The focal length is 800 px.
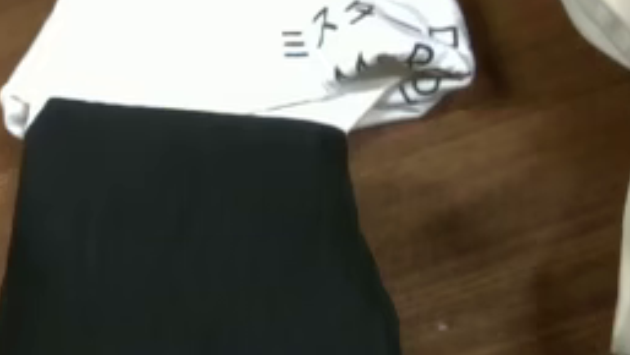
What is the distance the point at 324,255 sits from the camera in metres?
0.195

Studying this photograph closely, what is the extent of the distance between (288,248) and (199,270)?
2.2cm

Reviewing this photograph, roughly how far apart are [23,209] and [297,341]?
7.8 cm

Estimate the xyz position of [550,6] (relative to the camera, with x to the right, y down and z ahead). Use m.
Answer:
(0.088, -0.066, 0.331)

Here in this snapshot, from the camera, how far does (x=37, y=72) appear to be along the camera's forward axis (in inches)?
11.44

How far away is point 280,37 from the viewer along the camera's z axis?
296 millimetres

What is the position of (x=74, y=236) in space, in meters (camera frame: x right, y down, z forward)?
(-0.059, 0.015, 0.191)

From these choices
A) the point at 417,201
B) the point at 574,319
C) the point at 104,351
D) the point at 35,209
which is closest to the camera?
the point at 104,351

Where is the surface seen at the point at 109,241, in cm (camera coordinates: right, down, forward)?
(-5.0, 1.6, 19.1)

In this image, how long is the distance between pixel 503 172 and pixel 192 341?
0.141 meters

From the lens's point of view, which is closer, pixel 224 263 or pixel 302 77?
pixel 224 263

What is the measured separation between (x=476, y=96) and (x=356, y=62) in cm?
4.8

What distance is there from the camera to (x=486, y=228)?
10.52 inches

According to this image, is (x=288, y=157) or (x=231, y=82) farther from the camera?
(x=231, y=82)

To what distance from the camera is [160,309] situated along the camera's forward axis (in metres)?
0.181

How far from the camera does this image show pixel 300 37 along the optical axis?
11.60 inches

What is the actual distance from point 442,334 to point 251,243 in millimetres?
77

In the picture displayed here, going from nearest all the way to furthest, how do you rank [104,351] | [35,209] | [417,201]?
[104,351] < [35,209] < [417,201]

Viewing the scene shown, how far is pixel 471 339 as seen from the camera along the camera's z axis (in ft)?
0.799

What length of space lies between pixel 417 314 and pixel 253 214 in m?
0.073

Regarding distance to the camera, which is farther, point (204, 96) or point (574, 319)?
point (204, 96)

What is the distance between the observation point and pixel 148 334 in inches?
6.97

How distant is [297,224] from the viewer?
0.662 feet
